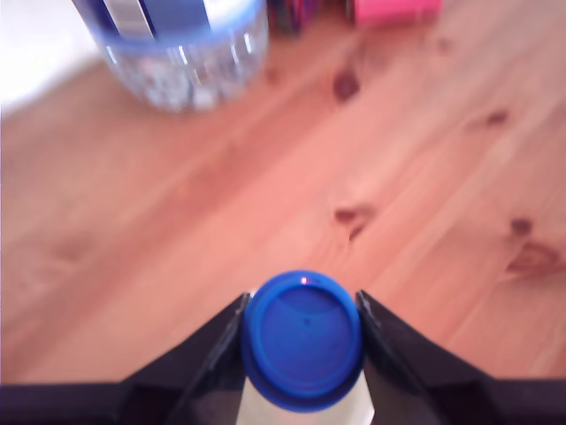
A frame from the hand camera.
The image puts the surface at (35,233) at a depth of 0.31 m.
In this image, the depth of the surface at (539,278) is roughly 0.28 m.
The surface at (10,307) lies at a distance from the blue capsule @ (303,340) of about 0.27 m.
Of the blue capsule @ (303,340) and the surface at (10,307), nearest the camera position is the blue capsule @ (303,340).
